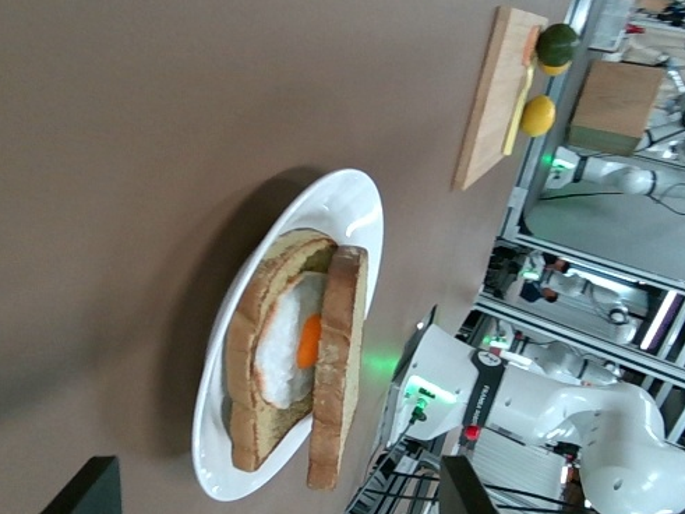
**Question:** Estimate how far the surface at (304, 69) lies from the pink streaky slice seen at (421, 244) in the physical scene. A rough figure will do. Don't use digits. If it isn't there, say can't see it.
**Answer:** can't see it

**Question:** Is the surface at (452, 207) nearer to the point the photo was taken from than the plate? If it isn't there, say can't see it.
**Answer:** No

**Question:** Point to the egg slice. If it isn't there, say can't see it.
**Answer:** (271, 362)

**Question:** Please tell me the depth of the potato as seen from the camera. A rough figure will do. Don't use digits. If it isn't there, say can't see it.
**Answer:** can't see it

